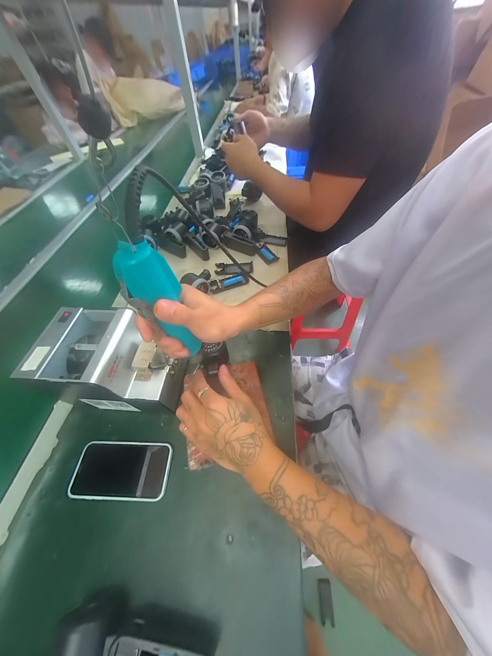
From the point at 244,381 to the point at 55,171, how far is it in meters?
1.602

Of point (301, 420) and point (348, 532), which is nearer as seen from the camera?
point (348, 532)

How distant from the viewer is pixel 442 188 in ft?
0.690

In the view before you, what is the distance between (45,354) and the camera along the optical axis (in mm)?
292

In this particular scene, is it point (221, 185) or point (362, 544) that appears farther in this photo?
point (221, 185)

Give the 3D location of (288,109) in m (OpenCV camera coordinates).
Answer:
(0.267, -1.360, 1.307)

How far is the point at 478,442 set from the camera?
17.9 centimetres

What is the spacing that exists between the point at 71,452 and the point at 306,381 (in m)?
0.501

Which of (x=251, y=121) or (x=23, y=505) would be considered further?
(x=251, y=121)

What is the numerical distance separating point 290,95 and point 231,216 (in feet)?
4.060

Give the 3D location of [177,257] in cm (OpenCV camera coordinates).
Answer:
(-20.8, -21.4, 64.0)

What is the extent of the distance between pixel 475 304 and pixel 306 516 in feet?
0.894

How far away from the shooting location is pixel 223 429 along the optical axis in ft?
0.867

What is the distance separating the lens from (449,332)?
209 millimetres

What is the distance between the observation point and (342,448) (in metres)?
0.428

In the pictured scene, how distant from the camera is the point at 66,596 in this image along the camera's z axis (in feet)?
0.857

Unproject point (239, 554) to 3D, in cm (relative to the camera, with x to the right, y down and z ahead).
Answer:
(-0.9, 29.8, 27.6)

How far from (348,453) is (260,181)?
0.710 m

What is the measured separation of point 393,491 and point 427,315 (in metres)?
0.216

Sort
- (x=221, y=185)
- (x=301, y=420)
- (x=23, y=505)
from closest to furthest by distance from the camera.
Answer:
(x=23, y=505) → (x=301, y=420) → (x=221, y=185)

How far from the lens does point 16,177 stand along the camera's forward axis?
3.551 feet

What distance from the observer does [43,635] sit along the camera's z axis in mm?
242

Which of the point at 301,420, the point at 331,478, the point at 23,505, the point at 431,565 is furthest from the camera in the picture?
the point at 301,420
